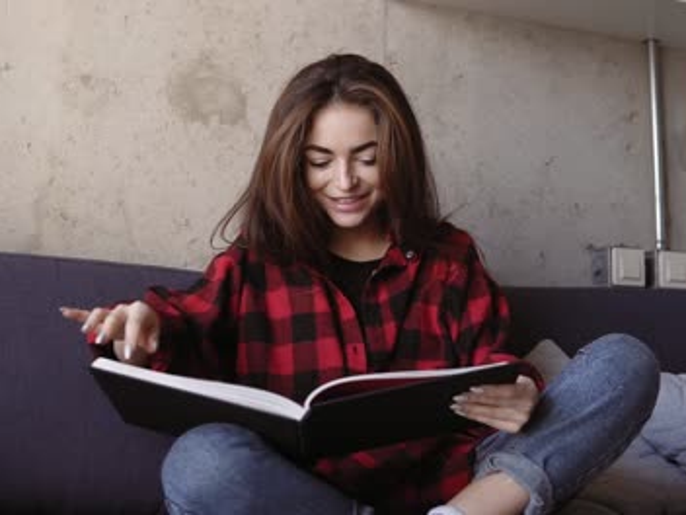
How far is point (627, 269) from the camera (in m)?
1.958
